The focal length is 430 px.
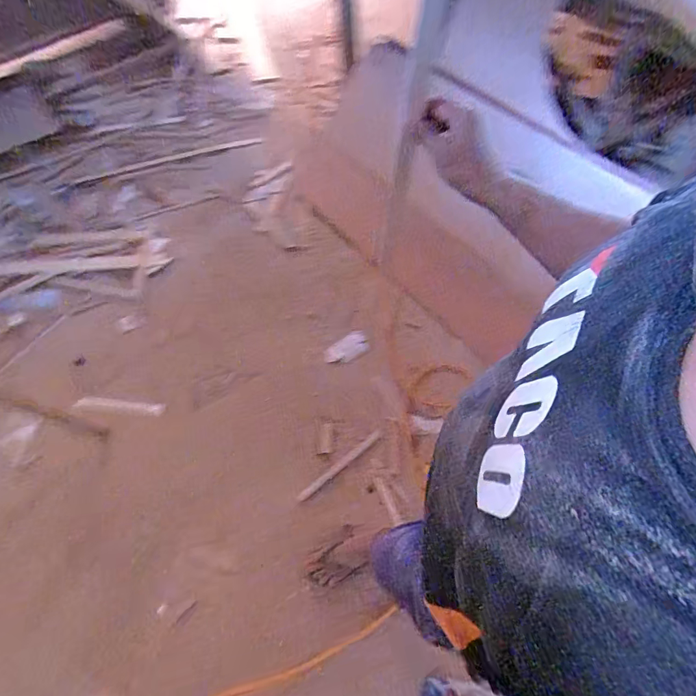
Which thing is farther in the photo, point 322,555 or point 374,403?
point 374,403

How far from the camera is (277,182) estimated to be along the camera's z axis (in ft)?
7.025

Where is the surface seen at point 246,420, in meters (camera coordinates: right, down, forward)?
(-0.362, 0.258, 1.535)

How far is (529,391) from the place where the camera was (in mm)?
289

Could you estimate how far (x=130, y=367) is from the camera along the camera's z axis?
1.671m

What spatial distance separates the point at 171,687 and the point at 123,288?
140.6 cm

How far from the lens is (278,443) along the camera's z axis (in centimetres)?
151.4

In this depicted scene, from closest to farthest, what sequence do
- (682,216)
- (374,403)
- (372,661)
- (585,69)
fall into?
(682,216) < (372,661) < (374,403) < (585,69)

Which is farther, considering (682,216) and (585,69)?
(585,69)

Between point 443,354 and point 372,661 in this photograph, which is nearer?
point 372,661

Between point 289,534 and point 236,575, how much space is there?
0.618 feet

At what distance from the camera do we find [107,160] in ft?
7.170

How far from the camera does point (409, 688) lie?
121.3 centimetres

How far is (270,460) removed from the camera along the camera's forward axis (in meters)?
1.477

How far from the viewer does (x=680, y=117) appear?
1.950 m

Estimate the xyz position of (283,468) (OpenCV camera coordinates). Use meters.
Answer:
(-0.220, 0.410, 1.466)

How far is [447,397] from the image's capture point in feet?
5.076

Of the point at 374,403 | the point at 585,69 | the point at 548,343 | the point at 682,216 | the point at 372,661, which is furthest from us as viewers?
the point at 585,69

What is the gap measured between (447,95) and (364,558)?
1.477 metres

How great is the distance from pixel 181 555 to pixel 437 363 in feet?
3.442

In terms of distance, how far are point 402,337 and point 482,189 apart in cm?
71.4

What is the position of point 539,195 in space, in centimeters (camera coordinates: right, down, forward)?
(88.0, -70.1, 198.2)

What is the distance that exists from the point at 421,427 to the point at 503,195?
3.567 feet
